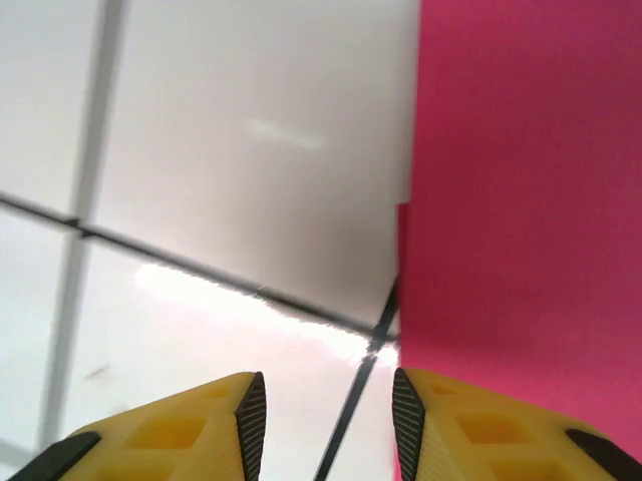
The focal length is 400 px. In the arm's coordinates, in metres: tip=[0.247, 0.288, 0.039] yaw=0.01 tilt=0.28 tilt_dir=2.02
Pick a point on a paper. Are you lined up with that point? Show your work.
Paper: pixel (522, 200)
Going straight down, the gripper lands at: (340, 335)
Offset right in the picture: about 0.049 m
Offset up in the picture: about 0.042 m
Picture right, in the arm's axes = (cos(yaw), sin(yaw)) = (cos(0.01), sin(0.01)) = (1.000, 0.010)
Picture up, in the arm's axes = (-sin(yaw), cos(yaw)) = (-0.010, 1.000)
Move = offset right * picture right + offset up * picture up = 0.049 * (1.000, 0.010) + 0.042 * (-0.010, 1.000) = (0.049, 0.042) m
Goal = tip + move = (0.247, 0.288) + (0.049, 0.042) = (0.296, 0.330) m
Distance to move = sqrt(0.049^2 + 0.042^2) = 0.065 m
Lined up (within 0.02 m)? 0.065 >= 0.02, so no
